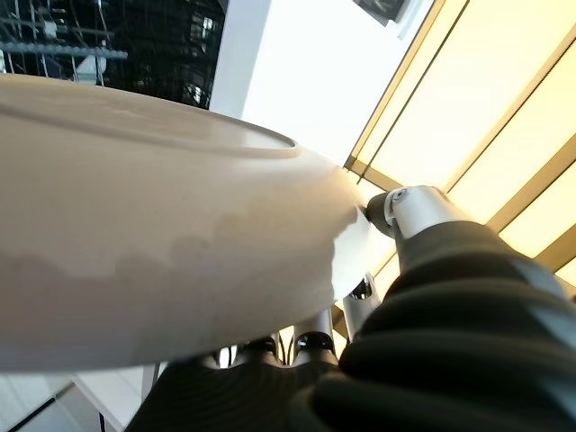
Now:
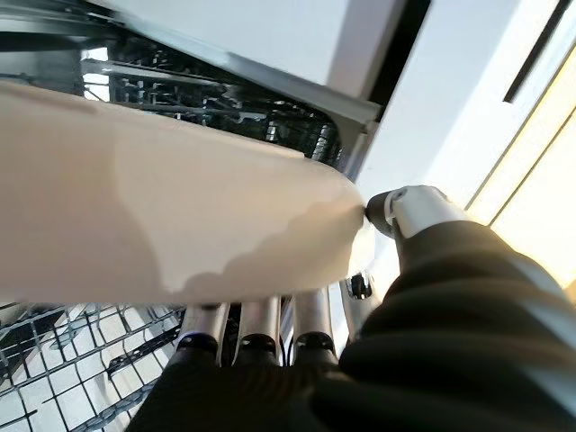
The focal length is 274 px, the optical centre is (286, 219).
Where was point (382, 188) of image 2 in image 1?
[242, 55]
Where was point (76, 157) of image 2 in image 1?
out of view
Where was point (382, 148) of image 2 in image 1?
[238, 18]
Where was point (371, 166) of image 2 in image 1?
[233, 35]
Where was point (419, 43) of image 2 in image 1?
out of view
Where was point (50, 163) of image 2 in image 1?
out of view
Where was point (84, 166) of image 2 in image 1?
out of view
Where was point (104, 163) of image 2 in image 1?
out of view
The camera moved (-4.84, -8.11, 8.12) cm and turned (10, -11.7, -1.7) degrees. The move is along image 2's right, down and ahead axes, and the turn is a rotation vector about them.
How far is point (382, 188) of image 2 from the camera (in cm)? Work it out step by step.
Match in image 1: (242, 55)
Lens distortion: small
Corrected for the turn = (242, 55) rotated by (-10, 11.7, 1.7) degrees = (303, 115)
Parallax in x = 303 − 382 = -79 px
Pixels from centre = 303 − 286 = 17 px
Depth = (focal length × move right − pixels from centre × move ahead) / parallax = (274 × (-4.84) − 17 × 8.12) / (-79) = (-1326.16 − 138.04) / (-79) = -1464.2 / (-79) = 18.5 cm
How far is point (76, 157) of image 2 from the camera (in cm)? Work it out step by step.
Match in image 1: out of view, so can't triangulate
Depth ≈ 6.5 cm
